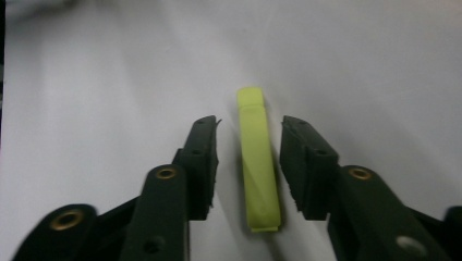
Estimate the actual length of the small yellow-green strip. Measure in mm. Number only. 69
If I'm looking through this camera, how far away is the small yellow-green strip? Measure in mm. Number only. 101
